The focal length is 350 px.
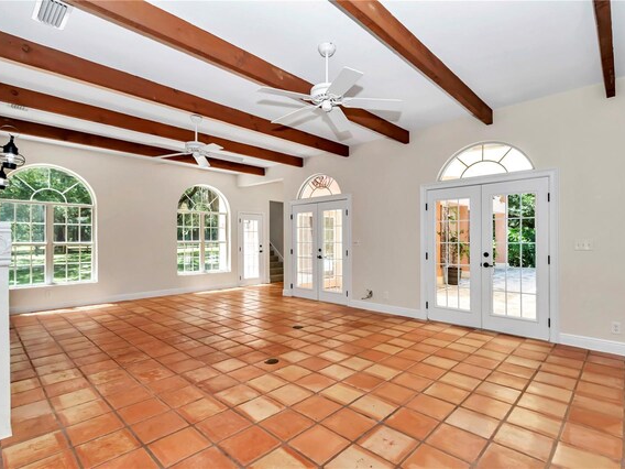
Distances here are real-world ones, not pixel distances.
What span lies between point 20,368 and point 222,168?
503 cm

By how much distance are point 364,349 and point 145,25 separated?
11.6ft

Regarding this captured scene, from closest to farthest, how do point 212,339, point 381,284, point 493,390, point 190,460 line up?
point 190,460 → point 493,390 → point 212,339 → point 381,284

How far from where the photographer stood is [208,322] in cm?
518

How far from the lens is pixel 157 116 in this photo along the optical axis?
4824 mm

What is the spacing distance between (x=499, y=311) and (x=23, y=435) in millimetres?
4863

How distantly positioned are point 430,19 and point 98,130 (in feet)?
16.7

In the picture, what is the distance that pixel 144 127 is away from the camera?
495 centimetres

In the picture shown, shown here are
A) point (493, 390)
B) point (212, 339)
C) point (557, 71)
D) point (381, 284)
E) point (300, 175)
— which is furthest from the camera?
point (300, 175)

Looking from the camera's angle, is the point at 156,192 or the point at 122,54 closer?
the point at 122,54

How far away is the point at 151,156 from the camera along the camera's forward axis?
6439mm

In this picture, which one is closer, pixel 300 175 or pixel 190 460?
pixel 190 460

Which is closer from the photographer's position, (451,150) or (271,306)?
(451,150)

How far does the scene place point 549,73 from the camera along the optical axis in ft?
11.5

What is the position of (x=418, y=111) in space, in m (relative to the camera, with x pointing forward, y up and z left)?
(4.52, 1.62, -1.40)

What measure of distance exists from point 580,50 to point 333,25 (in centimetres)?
227

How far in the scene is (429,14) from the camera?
256 cm

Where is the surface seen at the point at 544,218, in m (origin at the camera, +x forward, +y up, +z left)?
(4.09, 0.19, -2.78)

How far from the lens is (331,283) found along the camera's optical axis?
6673mm

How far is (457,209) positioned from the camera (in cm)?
489

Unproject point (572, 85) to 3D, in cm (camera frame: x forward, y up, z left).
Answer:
(377, 165, -288)

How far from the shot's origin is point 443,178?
16.5 ft

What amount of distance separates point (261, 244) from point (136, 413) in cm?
691
